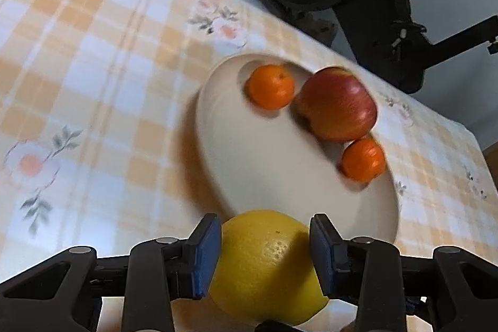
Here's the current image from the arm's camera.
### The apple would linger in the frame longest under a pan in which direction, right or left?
Right

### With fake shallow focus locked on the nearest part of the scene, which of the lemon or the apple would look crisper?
The lemon

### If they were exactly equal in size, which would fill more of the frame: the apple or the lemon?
The lemon

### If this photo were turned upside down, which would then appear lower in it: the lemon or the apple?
The apple

